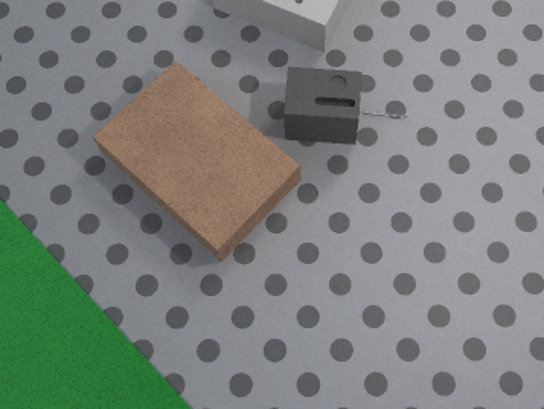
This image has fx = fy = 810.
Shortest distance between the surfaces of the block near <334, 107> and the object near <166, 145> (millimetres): 26 mm
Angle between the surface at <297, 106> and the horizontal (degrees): 2°
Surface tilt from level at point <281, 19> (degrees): 90°
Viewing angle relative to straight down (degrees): 19°
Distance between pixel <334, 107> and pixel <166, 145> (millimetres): 196 mm
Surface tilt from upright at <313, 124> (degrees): 0°
